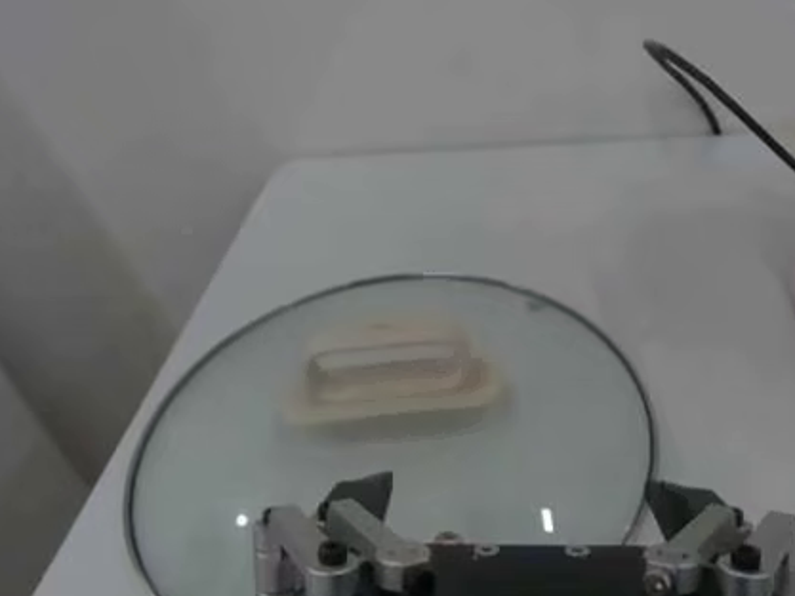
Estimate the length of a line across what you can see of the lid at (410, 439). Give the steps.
True size ≈ 28.1 cm
Endpoints: (130, 545), (622, 360)
Apparent size = sqrt((622 - 130)^2 + (545 - 360)^2) = 526 px
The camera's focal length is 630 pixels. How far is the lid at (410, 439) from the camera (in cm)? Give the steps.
Depth = focal length * true size / apparent size = 630 * 28.1 / 526 = 33.7 cm
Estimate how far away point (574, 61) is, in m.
0.594
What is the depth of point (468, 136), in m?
0.636
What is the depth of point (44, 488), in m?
0.676
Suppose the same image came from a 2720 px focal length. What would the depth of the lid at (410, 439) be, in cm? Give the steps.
Depth = focal length * true size / apparent size = 2720 * 28.1 / 526 = 145.3 cm
